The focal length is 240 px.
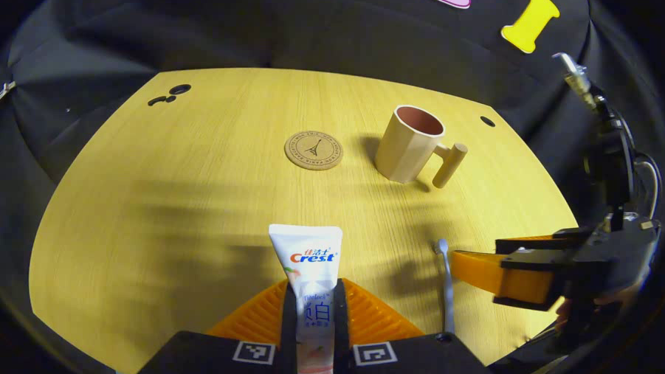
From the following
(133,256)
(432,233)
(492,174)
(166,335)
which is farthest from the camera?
(492,174)

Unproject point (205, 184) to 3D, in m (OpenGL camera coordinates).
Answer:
(-0.166, 0.003, -0.278)

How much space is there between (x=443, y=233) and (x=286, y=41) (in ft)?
1.836

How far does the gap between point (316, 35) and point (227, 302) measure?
23.49 inches

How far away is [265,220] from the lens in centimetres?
26.4

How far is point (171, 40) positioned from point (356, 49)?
478 millimetres

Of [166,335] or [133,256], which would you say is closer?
[166,335]

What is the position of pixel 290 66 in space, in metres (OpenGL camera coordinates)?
(-0.105, 0.354, -0.529)

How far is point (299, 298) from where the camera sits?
119 mm

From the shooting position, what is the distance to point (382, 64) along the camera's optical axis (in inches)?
21.12

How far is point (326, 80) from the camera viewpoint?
0.542 metres

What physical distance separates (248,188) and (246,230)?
0.068 metres

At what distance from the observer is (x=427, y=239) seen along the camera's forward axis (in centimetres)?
28.8

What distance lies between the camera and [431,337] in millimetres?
67

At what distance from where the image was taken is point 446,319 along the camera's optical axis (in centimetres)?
21.2

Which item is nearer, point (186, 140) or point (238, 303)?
point (238, 303)

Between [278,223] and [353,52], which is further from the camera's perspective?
[353,52]

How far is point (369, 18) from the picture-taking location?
15.89 inches

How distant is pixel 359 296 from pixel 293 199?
0.632 ft

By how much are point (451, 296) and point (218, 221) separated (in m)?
0.293

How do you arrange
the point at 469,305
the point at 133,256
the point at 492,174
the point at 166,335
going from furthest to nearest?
1. the point at 492,174
2. the point at 469,305
3. the point at 133,256
4. the point at 166,335

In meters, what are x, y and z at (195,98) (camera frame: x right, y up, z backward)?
(-0.286, 0.212, -0.406)

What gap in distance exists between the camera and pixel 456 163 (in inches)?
11.13
